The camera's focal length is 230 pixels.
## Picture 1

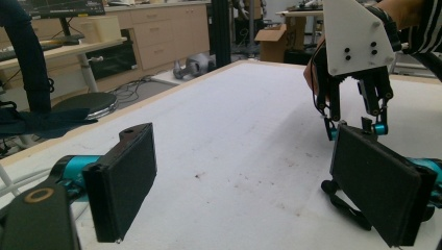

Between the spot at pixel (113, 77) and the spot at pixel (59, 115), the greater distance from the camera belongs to the spot at pixel (113, 77).
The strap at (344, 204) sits 0.21 metres from the camera.
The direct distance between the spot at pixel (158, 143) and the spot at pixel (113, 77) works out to 2.60 metres.
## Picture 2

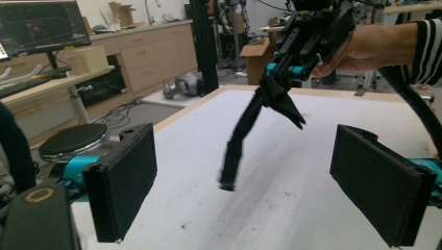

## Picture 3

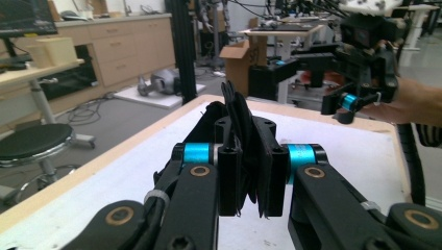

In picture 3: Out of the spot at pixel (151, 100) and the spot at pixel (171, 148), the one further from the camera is the spot at pixel (151, 100).
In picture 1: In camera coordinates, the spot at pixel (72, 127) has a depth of 0.22 metres.
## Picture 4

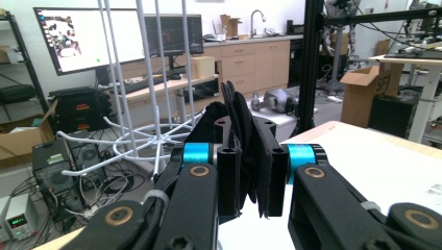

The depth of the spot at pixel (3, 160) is 1.85 metres.
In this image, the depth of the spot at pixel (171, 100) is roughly 2.08 metres.
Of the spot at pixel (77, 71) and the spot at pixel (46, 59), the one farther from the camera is the spot at pixel (46, 59).
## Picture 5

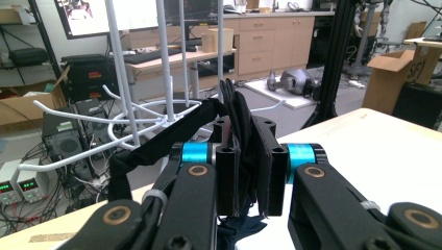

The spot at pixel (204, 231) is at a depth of 0.05 metres.
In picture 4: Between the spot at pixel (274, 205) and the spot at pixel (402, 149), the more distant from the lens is the spot at pixel (402, 149).
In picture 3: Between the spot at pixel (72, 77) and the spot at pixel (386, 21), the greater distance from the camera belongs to the spot at pixel (72, 77).
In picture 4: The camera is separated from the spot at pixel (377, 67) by 2.16 metres.
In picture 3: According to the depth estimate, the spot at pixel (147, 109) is 2.30 metres from the camera.
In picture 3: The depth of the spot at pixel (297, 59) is 0.30 metres.
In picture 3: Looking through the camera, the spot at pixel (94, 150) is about 1.68 metres away.
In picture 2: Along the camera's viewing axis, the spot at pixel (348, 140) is 0.09 metres out.
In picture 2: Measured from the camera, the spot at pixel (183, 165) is 0.40 metres away.
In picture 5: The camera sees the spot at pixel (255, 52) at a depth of 2.99 metres.
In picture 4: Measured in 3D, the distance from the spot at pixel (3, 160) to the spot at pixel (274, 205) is 2.54 metres.
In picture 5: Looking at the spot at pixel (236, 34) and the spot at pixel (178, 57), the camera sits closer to the spot at pixel (178, 57).
